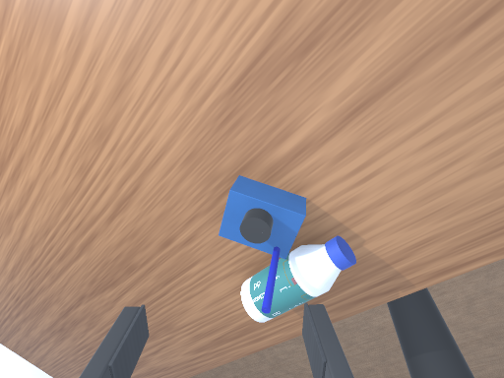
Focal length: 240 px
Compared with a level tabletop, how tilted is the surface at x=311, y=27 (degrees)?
0
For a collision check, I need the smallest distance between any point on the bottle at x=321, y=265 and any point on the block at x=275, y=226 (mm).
5
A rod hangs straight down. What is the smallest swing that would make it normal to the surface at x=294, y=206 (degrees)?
89
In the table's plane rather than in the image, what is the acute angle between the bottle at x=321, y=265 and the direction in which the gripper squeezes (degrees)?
47
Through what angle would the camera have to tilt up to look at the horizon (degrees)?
61
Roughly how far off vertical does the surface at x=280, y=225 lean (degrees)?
90
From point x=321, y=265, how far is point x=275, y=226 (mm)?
57
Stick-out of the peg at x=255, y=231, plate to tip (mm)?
16
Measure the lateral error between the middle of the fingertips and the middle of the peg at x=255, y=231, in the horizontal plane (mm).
22
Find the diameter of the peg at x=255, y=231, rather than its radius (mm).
28
